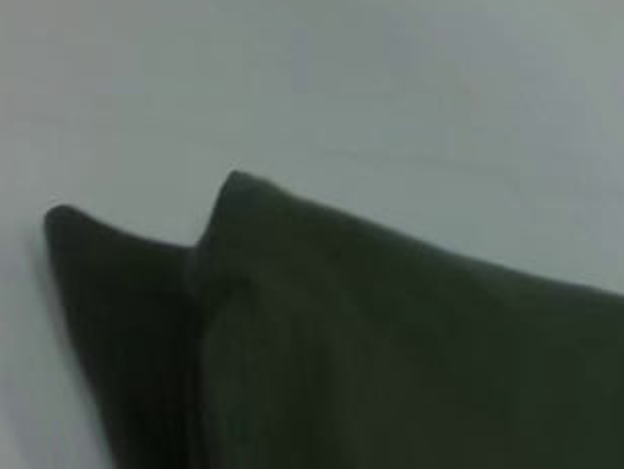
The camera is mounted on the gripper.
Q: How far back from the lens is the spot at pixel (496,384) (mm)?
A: Roughly 371 mm from the viewpoint.
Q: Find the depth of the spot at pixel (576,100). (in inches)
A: I'd say 24.2 in.
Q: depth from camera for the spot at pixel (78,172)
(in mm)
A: Somewhere near 377 mm.
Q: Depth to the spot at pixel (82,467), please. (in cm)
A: Maybe 27.9 cm.
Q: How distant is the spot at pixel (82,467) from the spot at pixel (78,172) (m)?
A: approx 0.123 m
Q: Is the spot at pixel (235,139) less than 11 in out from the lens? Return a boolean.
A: False
